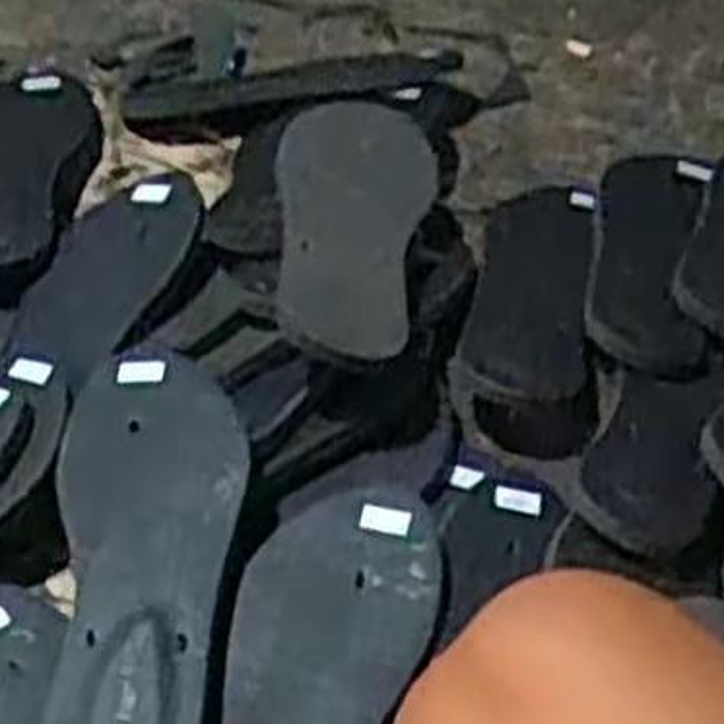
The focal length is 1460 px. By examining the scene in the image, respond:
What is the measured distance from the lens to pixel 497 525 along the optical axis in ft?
2.475

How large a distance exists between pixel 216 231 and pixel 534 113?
0.315 m

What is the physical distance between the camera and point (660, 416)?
2.680ft

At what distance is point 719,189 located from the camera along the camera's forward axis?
3.425 feet

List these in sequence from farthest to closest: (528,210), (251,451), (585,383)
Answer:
(528,210), (585,383), (251,451)

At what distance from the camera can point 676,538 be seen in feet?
2.562

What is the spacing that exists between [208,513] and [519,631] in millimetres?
269

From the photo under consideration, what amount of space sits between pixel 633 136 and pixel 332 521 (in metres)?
0.456

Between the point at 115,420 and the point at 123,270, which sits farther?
the point at 123,270

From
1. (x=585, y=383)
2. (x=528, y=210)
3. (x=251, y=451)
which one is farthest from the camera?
(x=528, y=210)

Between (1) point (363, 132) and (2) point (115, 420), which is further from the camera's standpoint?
(1) point (363, 132)

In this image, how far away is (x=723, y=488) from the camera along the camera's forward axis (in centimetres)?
79.0

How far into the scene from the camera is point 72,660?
2.235 ft

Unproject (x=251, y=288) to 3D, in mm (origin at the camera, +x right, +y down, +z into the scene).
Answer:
(-61, -41, 814)

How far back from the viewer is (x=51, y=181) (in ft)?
2.952

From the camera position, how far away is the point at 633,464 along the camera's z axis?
80.6 centimetres

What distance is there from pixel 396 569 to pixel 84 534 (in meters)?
0.156

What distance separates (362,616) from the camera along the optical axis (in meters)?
0.706

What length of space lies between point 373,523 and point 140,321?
0.613 ft

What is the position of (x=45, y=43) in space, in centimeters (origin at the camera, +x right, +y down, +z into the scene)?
(-22.0, -22.1, 103.3)

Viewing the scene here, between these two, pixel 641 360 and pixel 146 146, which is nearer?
pixel 641 360

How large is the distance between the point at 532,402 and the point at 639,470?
2.73 inches

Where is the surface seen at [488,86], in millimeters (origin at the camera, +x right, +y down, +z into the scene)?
(90, -197, 1061)
